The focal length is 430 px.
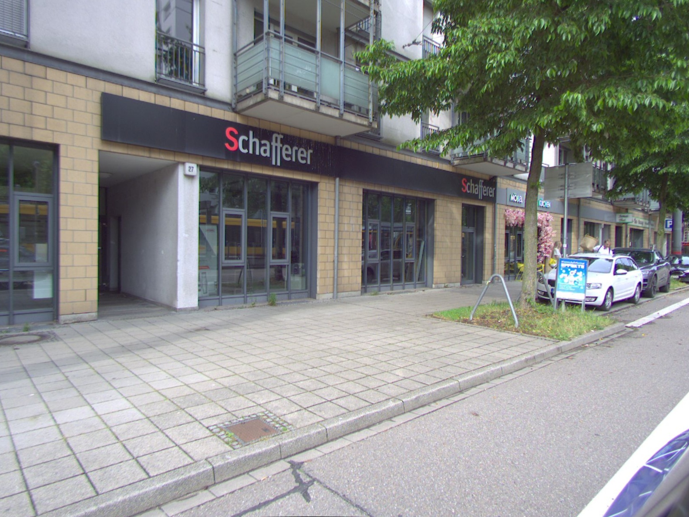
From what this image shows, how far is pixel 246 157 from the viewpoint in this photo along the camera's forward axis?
933 centimetres

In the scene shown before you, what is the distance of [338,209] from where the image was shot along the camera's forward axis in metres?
11.4

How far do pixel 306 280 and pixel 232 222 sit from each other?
8.59 m

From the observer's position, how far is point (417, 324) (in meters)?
8.13

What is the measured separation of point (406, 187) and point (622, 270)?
6.32m

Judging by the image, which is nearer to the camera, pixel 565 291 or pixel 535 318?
pixel 535 318

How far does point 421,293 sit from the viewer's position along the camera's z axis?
13.0 m

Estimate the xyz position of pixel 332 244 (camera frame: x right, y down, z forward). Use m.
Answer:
(-0.33, -0.37, 11.39)

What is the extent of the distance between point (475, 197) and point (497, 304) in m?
6.38

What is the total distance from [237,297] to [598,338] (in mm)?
7304

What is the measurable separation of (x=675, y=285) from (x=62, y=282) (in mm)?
22308

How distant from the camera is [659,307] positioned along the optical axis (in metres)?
12.7

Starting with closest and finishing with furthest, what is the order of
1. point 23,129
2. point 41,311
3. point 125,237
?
1. point 23,129
2. point 41,311
3. point 125,237

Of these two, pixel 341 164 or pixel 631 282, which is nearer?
pixel 341 164

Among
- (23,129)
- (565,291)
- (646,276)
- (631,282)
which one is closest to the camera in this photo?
(23,129)

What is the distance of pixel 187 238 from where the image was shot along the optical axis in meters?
8.65

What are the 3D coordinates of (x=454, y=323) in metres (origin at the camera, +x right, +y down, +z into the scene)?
(2.08, 1.19, 8.30)

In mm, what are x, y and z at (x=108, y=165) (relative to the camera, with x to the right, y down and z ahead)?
(-5088, -1934, 8862)

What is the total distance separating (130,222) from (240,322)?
5.12m

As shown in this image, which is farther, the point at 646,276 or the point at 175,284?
the point at 646,276

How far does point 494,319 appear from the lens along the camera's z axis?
877 centimetres

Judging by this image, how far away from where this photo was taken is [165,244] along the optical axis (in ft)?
29.5

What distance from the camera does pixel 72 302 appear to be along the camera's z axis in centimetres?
710
